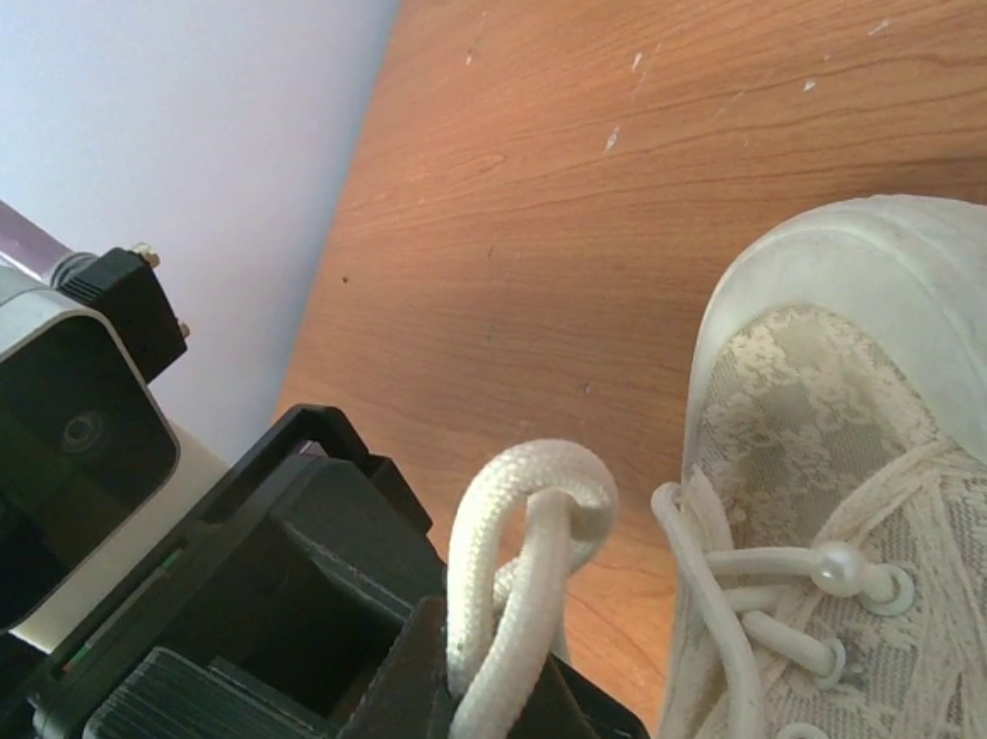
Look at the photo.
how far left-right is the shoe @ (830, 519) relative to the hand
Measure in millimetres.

73 mm to the right

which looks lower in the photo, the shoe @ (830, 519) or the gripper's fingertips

the gripper's fingertips

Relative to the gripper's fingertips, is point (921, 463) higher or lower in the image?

higher

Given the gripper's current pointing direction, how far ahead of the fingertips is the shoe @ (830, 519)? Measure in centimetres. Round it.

4 cm

